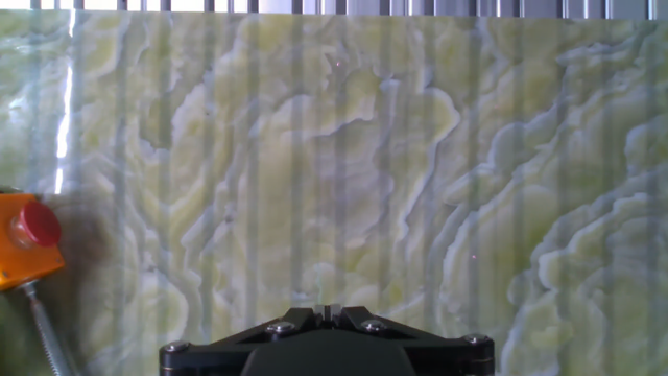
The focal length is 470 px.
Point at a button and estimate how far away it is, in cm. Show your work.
Pixel: (38, 219)
Endpoints: (28, 203), (52, 246)
Size in pixels = √((52 - 28)² + (246 - 203)²) = 49 px
Physical size ≈ 3.8 cm
Depth = focal length · physical size / size in pixels = 470 · 3.8 / 49 = 36.4 cm
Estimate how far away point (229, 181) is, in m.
0.414
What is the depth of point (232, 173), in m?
0.414
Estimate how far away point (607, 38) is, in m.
0.411
